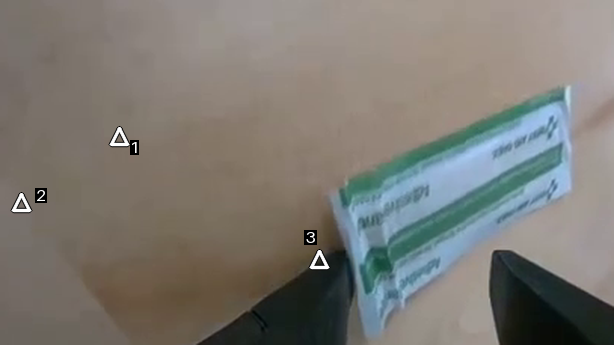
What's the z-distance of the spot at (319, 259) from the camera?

The distance from the camera to the spot at (319, 259) is 0.092m.

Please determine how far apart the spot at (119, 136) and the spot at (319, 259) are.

The distance separating the spot at (119, 136) and the spot at (319, 259) is roughly 0.040m.

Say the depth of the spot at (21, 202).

The distance from the camera to the spot at (21, 202) is 0.069m.

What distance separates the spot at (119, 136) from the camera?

The spot at (119, 136) appears at a camera distance of 0.073m.

